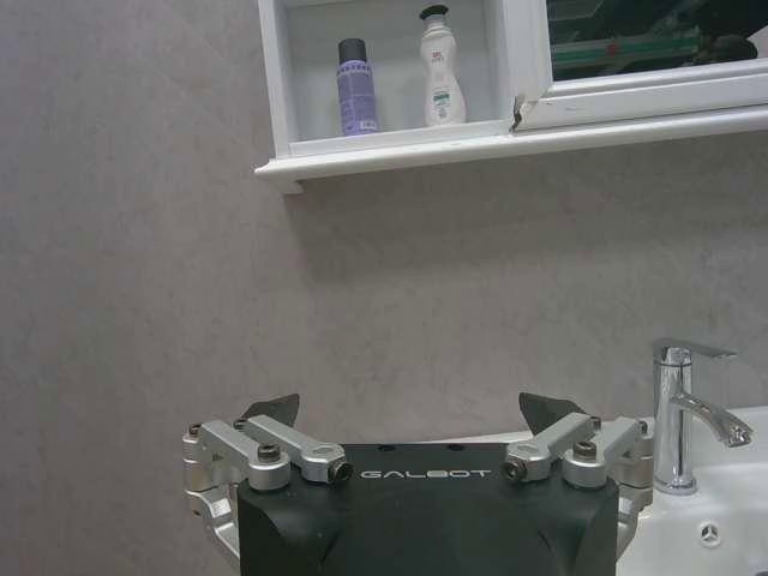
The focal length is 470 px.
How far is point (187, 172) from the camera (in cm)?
65.5
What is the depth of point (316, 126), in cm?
64.5
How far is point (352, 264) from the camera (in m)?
0.659
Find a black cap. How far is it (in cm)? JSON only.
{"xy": [353, 47], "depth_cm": 55.0}
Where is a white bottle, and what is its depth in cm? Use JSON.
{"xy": [447, 107], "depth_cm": 56.1}
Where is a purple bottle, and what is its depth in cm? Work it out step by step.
Location: (355, 75)
Edge pixels: (350, 38), (361, 134)
Size in pixels = √((361 − 350)² + (134 − 38)²) = 97 px
Actual size ≈ 11.0 cm
Depth = focal length × actual size ÷ size in pixels = 470 × 11.0 ÷ 97 = 53.3 cm
